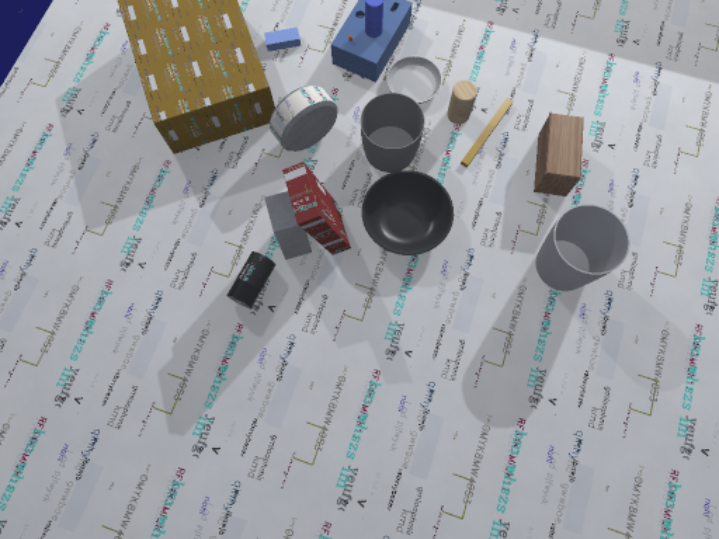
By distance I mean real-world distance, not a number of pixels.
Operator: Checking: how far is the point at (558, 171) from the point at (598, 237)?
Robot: 91 mm
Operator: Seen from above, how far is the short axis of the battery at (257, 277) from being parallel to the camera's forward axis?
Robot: 64°
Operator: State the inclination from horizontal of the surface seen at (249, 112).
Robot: 90°
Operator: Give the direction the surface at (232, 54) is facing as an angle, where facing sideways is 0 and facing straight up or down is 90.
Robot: 90°
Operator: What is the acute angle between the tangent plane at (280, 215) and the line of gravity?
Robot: 90°
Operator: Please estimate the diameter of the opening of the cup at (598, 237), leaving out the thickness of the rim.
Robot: 77 mm
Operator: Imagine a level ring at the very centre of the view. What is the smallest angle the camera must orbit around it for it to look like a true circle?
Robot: 17°
